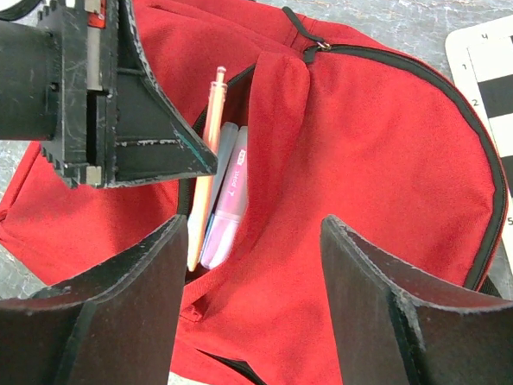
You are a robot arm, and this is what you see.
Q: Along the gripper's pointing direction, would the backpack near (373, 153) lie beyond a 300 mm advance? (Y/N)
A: N
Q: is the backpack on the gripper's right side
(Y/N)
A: Y
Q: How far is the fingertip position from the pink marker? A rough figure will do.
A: 143 mm
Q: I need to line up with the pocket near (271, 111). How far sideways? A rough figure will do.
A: right 12 mm
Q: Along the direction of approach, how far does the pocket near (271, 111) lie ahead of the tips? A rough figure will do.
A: 137 mm
